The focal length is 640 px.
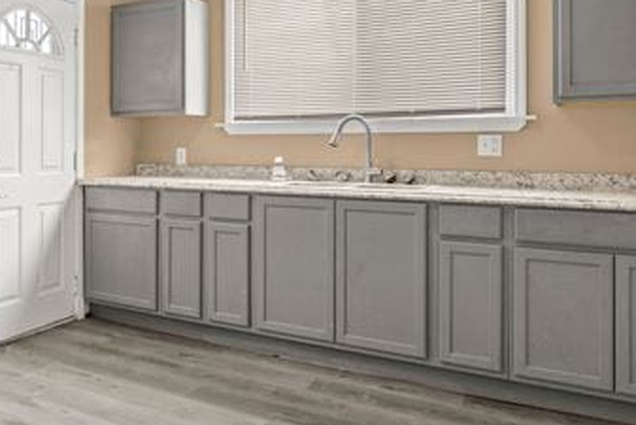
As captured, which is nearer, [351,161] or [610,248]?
[610,248]

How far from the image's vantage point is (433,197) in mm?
3112

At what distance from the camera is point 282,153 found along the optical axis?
423 centimetres

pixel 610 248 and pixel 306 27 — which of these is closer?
pixel 610 248

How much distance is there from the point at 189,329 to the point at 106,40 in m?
2.08

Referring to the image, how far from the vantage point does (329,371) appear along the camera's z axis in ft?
11.4

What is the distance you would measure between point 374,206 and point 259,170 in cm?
125

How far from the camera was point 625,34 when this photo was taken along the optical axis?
303cm

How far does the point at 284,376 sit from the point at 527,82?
200 cm

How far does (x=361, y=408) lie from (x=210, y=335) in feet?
3.93

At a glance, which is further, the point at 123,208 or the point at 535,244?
the point at 123,208

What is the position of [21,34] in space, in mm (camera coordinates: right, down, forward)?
(-1782, -1064, 3567)

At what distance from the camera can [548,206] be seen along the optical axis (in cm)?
293

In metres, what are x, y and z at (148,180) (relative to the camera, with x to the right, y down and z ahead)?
(-1.07, -0.20, 3.92)

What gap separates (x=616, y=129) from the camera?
3434 millimetres

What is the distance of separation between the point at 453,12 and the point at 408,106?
1.91ft

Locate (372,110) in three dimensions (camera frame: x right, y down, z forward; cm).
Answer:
(31, -62, 392)

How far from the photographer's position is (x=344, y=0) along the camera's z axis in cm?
395

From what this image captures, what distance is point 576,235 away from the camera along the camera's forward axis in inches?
114

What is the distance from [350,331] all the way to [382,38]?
1.72 m

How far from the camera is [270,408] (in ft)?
9.60
